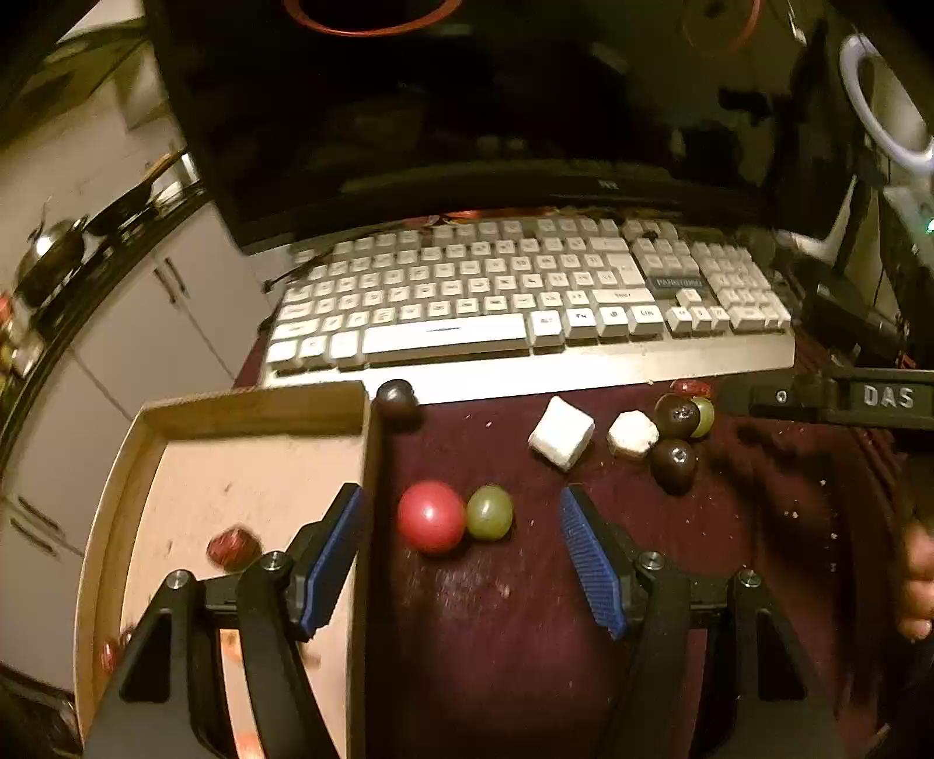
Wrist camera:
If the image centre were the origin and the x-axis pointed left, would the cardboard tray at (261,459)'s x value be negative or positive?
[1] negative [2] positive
[2] positive
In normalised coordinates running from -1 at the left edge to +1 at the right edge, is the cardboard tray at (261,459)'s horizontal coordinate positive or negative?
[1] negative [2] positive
[1] negative
